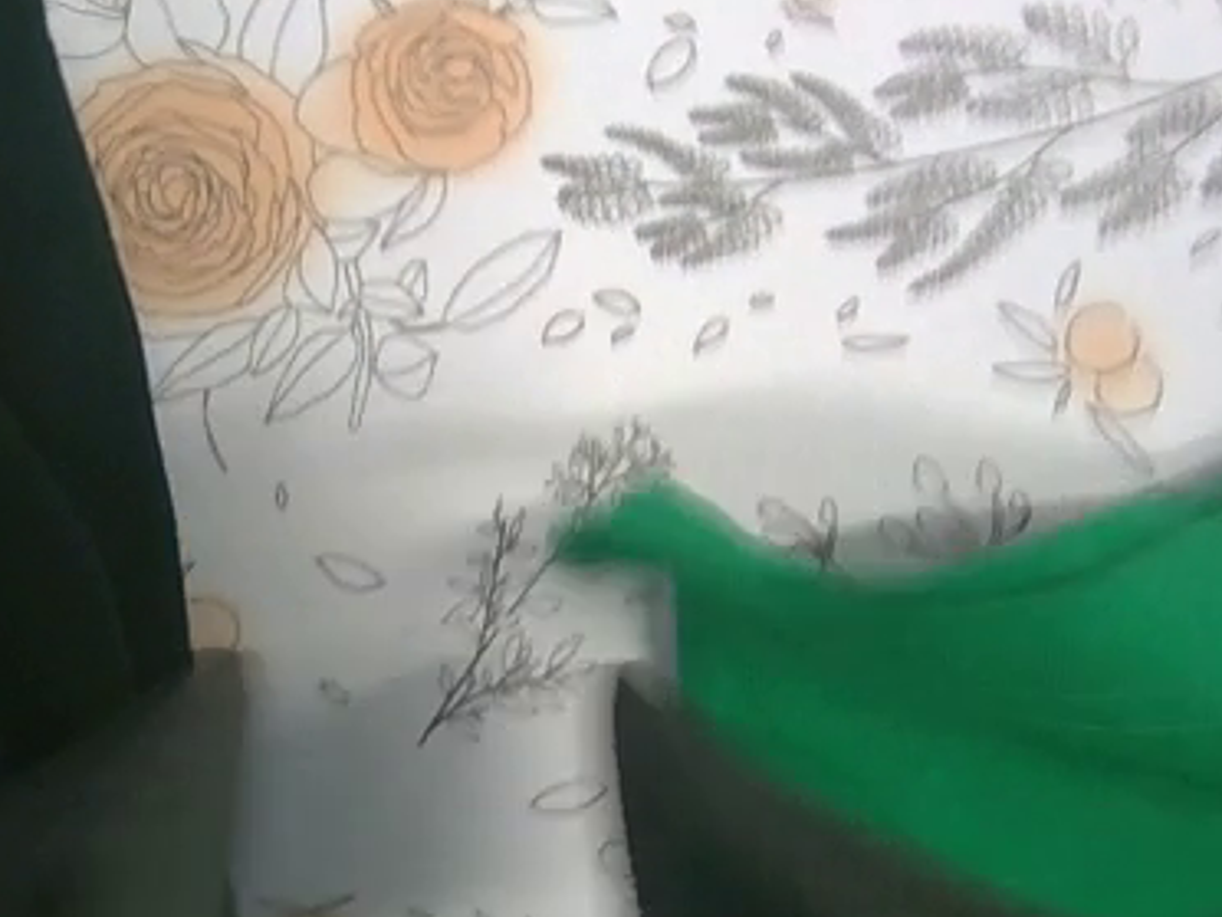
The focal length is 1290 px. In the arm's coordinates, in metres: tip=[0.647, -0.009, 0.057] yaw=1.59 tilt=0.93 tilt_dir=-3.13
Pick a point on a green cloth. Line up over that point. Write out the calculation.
Green cloth: pixel (1194, 714)
Spot straight below the gripper: (416, 670)
Gap right in the picture ≈ 0.108 m
Gap up in the picture ≈ -0.005 m
Picture right, in the arm's axes = (cos(yaw), sin(yaw)) = (cos(1.59), sin(1.59)) = (-0.019, 1.000)
Picture up, in the arm's axes = (-sin(yaw), cos(yaw)) = (-1.000, -0.019)
Move = gap right × picture right + gap up × picture up = 0.108 × (-0.019, 1.000) + (-0.005) × (-1.000, -0.019) = (0.003, 0.108) m
Target = tip + move = (0.647, -0.009) + (0.003, 0.108) = (0.650, 0.099) m
Distance to move = √(0.003² + 0.108²) = 0.108 m
Lined up before the move (within 0.02 m)? 0.108 ≥ 0.02, so no
